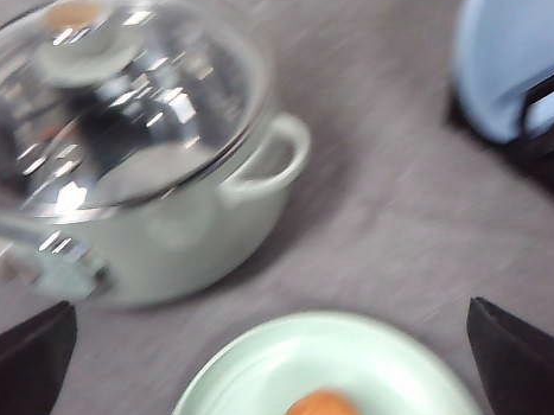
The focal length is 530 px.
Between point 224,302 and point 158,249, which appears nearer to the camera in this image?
point 158,249

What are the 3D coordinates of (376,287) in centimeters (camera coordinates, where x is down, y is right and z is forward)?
(6.3, 7.8, 42.3)

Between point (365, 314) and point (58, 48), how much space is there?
0.288 metres

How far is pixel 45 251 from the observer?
0.347m

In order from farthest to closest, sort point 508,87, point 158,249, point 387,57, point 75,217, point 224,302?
point 387,57, point 508,87, point 224,302, point 158,249, point 75,217

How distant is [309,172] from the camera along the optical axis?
50.1 cm

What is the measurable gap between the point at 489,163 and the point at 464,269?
0.383 feet

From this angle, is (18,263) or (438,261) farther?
(438,261)

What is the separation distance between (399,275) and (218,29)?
24.3cm

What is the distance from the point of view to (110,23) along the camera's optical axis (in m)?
0.363

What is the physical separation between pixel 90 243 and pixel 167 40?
20.0 centimetres

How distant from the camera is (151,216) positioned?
1.091ft

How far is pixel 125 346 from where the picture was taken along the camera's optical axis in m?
0.412

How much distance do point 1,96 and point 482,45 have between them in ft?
1.254

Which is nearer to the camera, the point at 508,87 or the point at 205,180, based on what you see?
the point at 205,180

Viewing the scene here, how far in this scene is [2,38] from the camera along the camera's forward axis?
424 mm

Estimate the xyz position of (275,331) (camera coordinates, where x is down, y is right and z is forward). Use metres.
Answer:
(0.087, -0.001, 0.382)

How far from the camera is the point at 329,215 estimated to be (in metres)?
0.469

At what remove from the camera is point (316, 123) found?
0.539 m

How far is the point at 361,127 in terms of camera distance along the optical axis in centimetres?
52.9

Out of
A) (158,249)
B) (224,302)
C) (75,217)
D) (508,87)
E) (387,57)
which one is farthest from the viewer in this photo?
(387,57)

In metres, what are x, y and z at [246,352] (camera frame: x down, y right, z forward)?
(0.102, -0.022, 0.379)

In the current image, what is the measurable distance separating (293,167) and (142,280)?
13.3cm
